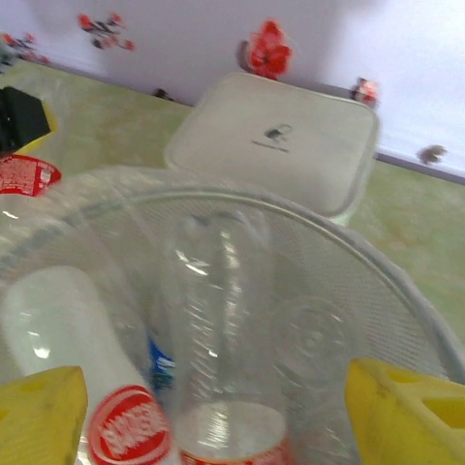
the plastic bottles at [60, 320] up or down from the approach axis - down
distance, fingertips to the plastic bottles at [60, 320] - 13.4 centimetres
